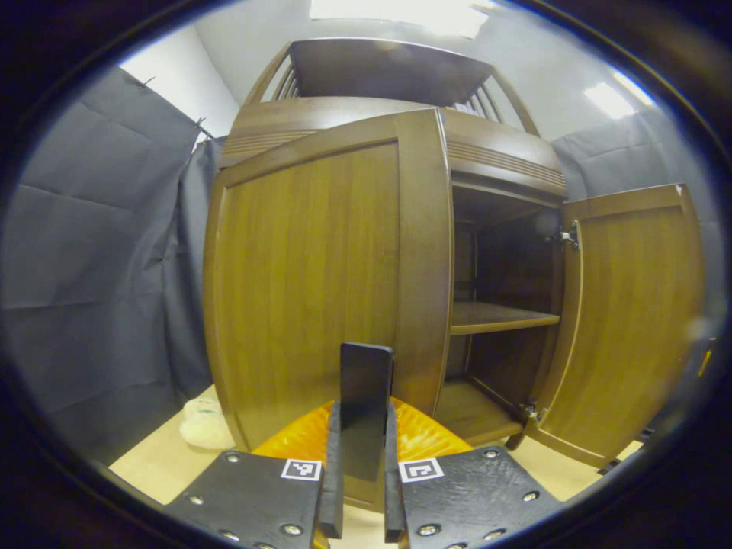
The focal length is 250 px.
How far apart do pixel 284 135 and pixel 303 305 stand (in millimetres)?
286

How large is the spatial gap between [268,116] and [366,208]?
0.302 metres

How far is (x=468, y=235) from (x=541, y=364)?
1.535ft

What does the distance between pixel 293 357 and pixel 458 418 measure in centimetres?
45.7

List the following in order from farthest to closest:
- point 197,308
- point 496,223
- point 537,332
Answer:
point 197,308 → point 496,223 → point 537,332

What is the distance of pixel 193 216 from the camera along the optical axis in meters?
0.957

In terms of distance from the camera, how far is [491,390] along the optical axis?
0.503 m

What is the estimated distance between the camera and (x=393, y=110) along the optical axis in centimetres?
31.1

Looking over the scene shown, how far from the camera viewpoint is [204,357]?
0.876 meters

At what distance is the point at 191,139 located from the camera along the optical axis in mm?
975

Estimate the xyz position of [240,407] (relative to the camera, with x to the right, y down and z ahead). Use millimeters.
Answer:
(-172, 211, 259)

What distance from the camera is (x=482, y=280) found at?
62.8cm

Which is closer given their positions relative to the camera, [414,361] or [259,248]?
[414,361]

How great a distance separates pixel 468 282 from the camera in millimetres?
673

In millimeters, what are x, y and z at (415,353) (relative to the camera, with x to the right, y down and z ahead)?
(34, 61, 156)

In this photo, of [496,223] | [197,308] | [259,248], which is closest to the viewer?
[259,248]

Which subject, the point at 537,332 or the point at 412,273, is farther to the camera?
the point at 537,332

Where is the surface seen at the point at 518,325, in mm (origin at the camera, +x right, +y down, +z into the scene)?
(228, 84, 304)

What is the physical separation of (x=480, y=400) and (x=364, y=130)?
668mm

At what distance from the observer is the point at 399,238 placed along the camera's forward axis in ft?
0.548

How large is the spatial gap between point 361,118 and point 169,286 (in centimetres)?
109.5

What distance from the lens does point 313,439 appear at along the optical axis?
89 millimetres

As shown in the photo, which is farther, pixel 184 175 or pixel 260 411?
pixel 184 175
